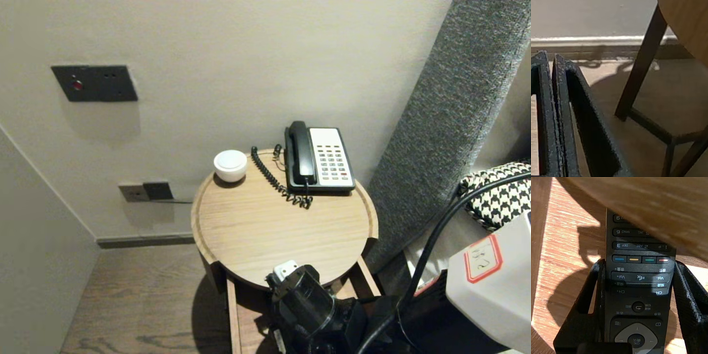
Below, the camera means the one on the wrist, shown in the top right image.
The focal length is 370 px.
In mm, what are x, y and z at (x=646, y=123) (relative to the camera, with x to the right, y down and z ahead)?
(53, 74, 832)

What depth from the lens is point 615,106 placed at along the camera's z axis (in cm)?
86.9

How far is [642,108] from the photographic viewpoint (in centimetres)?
90.1

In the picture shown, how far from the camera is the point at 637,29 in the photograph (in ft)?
2.95

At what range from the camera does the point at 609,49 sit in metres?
0.91

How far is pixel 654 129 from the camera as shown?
2.719 feet

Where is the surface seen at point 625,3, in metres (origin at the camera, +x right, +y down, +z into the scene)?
(0.009, -0.184, 0.823)

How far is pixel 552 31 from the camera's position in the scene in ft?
2.76

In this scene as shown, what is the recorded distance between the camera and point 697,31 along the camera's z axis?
0.44 m

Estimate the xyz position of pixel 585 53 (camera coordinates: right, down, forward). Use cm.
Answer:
(-8.3, -8.6, 90.6)

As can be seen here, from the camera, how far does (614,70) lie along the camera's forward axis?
924 mm

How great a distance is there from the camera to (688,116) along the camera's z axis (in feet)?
3.00
